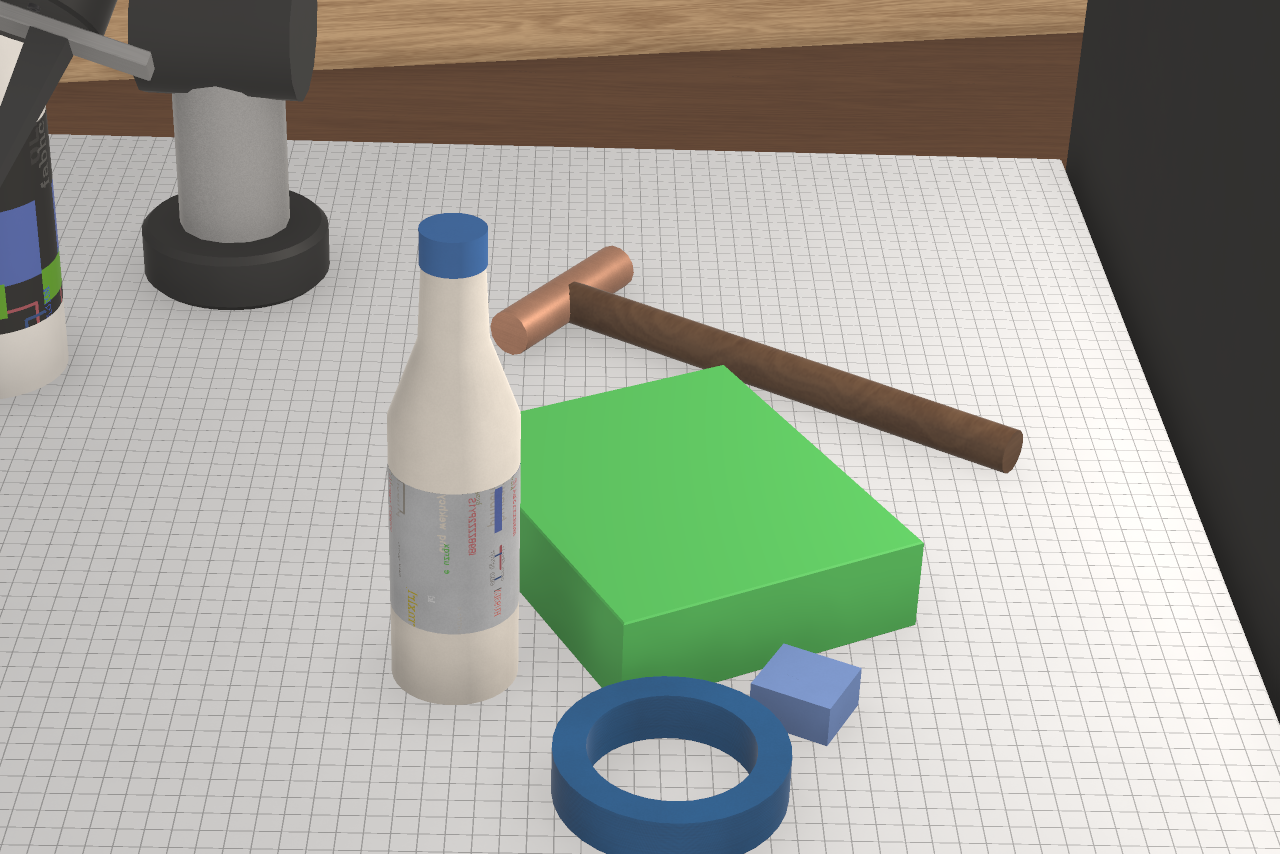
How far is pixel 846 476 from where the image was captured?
126.7 cm

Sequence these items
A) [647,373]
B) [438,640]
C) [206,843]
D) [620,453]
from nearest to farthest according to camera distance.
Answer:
[206,843], [438,640], [620,453], [647,373]

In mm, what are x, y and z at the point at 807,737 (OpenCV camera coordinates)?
(77, 142, 1157)

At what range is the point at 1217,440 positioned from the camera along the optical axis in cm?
133.1

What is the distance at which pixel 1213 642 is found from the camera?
4.059ft

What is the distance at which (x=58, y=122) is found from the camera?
3.42 m

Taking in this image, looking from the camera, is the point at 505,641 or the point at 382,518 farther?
the point at 382,518

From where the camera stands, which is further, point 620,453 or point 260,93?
point 260,93

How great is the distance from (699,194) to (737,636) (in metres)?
0.55

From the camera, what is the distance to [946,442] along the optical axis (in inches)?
54.00

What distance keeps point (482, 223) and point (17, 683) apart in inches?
12.46

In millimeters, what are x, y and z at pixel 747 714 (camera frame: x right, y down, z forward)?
(48, 129, 1133)

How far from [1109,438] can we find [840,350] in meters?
0.17

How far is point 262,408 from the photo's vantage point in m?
1.41

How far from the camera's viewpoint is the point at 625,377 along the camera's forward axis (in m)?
1.45

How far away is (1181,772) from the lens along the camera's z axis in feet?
3.76

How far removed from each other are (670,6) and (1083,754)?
8.650ft
